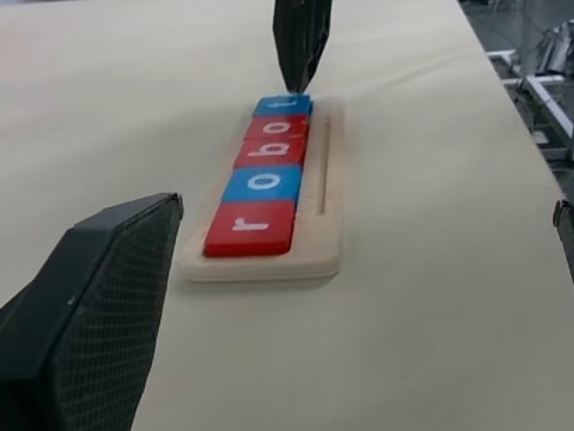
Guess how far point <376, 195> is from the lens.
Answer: 240 millimetres
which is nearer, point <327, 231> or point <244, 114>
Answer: point <327, 231>
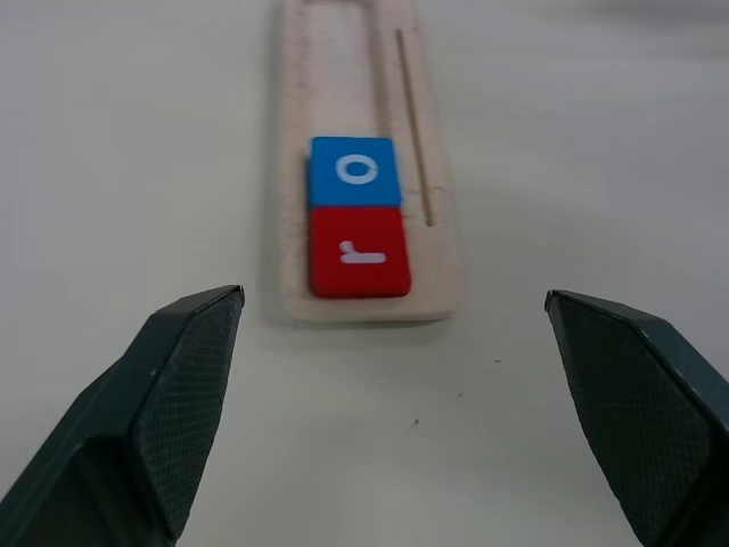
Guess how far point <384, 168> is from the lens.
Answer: 162 millimetres
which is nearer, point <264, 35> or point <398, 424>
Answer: point <398, 424>
